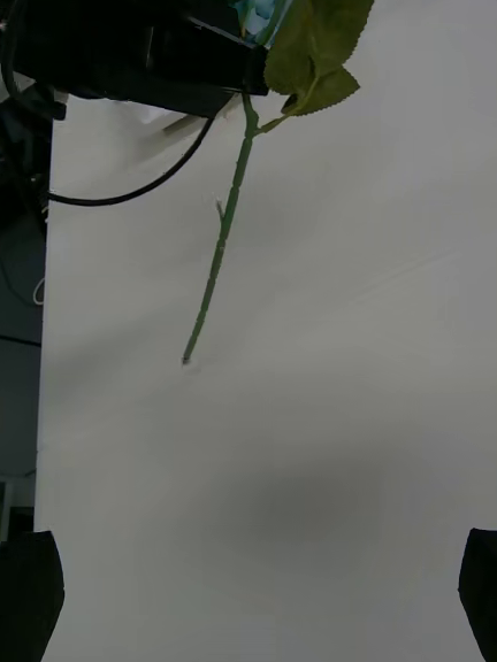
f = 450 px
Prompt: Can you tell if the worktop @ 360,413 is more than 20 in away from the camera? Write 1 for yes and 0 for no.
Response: 0

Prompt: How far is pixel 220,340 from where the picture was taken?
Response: 467 mm

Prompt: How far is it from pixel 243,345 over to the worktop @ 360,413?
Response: 137 mm

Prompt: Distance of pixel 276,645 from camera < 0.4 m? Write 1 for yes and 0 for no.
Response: 1

